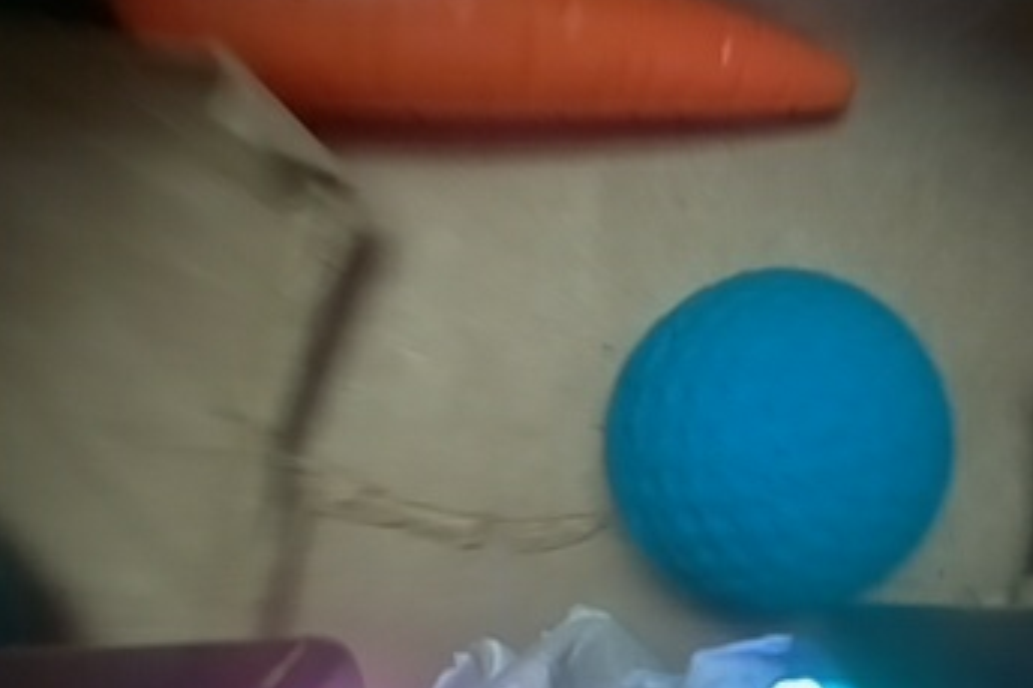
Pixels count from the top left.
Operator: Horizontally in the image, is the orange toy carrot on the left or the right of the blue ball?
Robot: left
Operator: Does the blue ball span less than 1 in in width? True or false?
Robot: false
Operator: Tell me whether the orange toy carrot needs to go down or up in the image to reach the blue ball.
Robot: down
